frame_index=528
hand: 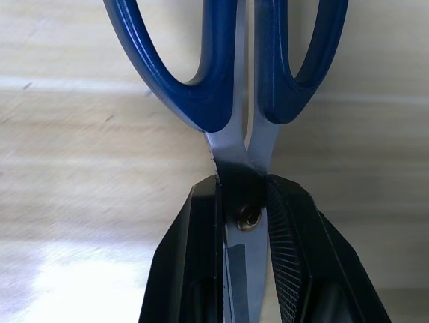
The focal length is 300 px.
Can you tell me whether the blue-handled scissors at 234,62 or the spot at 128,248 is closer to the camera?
Closer: the blue-handled scissors at 234,62
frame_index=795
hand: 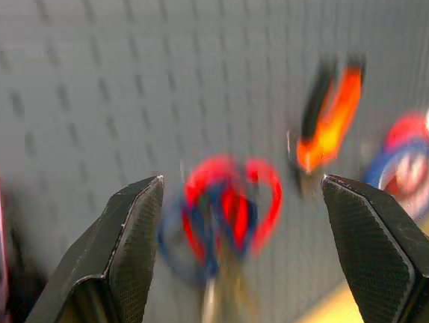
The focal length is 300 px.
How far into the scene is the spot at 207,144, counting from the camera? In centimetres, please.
Depth: 26.5 centimetres.
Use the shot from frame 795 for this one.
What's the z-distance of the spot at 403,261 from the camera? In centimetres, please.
Approximately 6.2 centimetres.
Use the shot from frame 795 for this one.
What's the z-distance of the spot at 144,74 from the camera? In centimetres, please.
Roughly 21.8 centimetres from the viewpoint.
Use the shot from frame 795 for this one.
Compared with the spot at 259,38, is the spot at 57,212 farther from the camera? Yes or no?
No.
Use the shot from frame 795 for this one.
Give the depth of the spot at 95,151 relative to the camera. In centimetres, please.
Estimated at 21.1 centimetres.
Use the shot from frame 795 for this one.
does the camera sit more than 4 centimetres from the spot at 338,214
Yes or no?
Yes.
